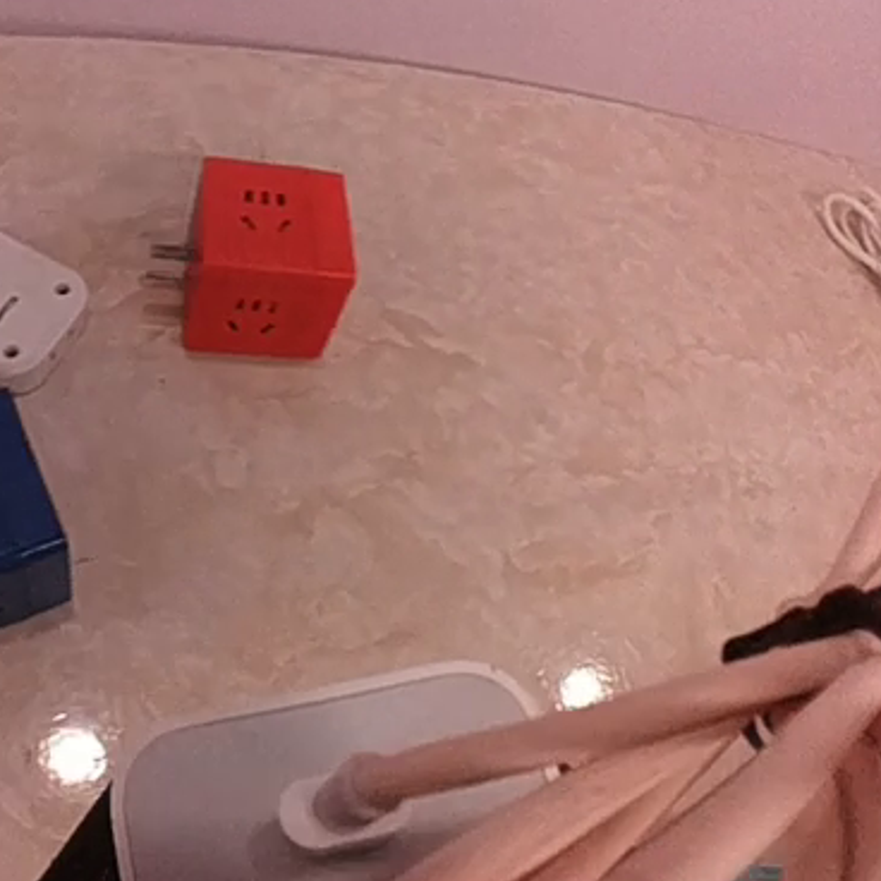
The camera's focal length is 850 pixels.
Query: If the arm on the image's right takes whichever of the two is further right, which does it take, the red cube socket or the white adapter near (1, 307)?
Result: the red cube socket
Query: After mirroring the image top-to-bottom, is the red cube socket on the right or left side?
Result: left
Query: To slide the white adapter toward the centre of the photo, which side of it should I push, right or left?
Result: left
